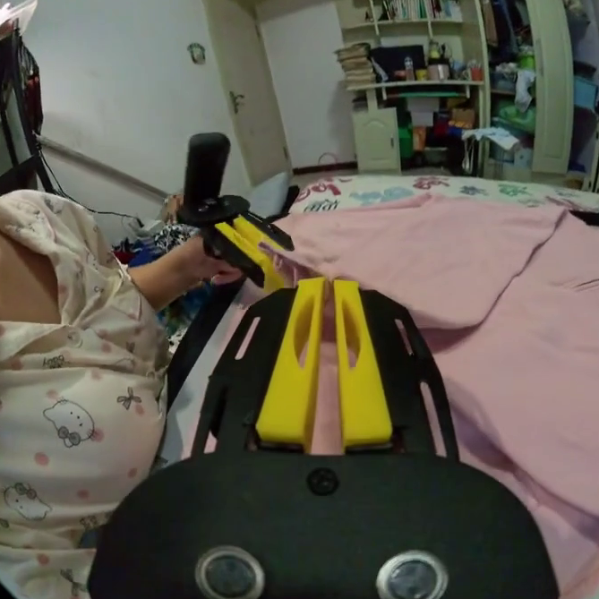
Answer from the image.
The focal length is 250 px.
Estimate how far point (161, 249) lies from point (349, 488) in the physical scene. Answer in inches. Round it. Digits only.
60

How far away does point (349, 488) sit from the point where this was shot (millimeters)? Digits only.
44

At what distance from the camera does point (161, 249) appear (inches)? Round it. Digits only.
51

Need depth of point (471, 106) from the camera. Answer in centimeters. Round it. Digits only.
185

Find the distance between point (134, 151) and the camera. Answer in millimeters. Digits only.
1372

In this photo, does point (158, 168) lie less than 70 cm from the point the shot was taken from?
no

